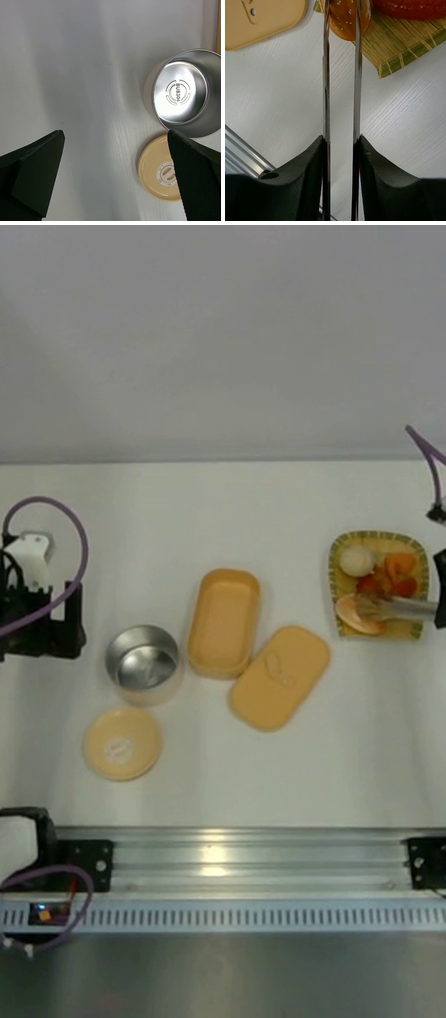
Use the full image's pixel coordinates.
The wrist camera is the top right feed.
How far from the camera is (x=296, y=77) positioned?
0.31 meters

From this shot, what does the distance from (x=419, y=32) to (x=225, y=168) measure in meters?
0.47

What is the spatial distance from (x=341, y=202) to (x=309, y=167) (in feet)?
1.05

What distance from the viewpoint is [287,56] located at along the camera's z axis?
0.30 m

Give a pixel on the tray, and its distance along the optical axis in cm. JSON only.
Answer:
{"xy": [403, 49], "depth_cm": 22.4}

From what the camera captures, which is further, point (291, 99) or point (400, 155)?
point (291, 99)

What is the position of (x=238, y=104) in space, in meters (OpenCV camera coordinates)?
(-0.185, -0.011, 0.365)

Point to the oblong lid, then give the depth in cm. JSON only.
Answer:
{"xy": [250, 18], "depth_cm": 29.4}

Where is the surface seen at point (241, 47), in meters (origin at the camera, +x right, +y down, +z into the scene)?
(-0.156, -0.104, 0.320)

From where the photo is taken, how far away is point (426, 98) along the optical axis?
25.6cm

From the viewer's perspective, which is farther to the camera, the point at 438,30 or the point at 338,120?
the point at 338,120

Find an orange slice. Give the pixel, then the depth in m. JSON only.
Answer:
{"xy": [344, 18], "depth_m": 0.191}

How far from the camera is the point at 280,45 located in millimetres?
298

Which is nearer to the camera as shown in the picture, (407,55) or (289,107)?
(407,55)

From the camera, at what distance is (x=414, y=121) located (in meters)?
0.27

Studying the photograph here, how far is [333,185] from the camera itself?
0.36 m

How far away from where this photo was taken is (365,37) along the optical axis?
23.6 cm

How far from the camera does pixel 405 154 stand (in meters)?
0.29

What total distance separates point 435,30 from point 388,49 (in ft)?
0.18

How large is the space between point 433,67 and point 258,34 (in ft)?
0.86
